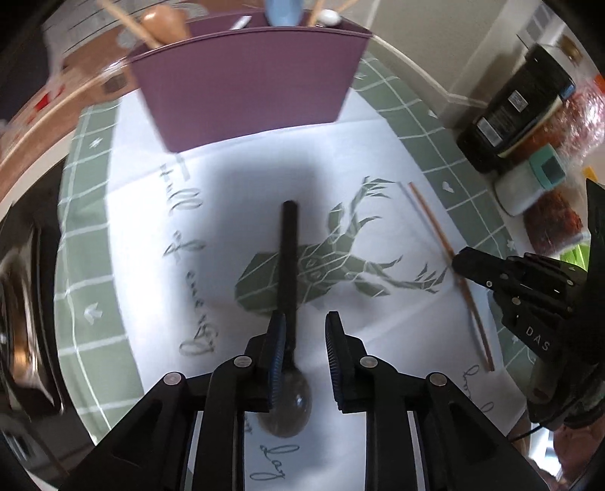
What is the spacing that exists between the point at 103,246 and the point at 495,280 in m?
0.304

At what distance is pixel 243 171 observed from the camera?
0.583 feet

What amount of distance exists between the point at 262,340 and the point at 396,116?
279 millimetres

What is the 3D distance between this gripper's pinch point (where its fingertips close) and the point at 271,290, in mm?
34

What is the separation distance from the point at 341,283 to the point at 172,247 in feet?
0.412

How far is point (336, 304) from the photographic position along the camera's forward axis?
15.7 cm

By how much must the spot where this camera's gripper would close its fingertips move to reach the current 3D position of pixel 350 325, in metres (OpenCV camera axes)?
(0.032, 0.013, 0.021)

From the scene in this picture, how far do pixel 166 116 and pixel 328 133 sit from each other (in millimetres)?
148

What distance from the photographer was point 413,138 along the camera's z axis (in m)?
0.224

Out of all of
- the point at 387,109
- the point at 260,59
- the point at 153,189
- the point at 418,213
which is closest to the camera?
the point at 260,59

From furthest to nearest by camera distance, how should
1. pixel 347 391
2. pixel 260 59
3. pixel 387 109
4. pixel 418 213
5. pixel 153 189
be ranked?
pixel 387 109, pixel 418 213, pixel 153 189, pixel 260 59, pixel 347 391

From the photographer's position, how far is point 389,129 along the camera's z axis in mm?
222

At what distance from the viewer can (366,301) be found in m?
0.159

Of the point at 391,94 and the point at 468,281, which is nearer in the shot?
the point at 468,281

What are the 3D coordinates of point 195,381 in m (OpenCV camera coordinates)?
(-0.040, 0.047, 0.071)

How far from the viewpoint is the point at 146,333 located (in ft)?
0.423

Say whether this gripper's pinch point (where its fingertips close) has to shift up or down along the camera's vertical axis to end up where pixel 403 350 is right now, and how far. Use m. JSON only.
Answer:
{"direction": "down", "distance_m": 0.036}

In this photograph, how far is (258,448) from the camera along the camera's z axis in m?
0.115

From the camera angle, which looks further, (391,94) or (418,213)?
(391,94)

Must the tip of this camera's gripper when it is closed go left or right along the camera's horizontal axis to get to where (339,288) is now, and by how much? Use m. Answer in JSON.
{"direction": "right", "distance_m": 0.025}

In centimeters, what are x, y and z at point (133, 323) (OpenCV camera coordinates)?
(-12.1, 4.9, 12.9)

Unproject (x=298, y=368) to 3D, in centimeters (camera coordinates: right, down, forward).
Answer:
(-0.3, 7.3, 13.7)

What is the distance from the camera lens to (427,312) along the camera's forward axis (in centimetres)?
16.0

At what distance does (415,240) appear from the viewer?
0.600 ft

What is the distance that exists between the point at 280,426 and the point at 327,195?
0.173 meters

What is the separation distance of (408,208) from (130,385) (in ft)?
0.877
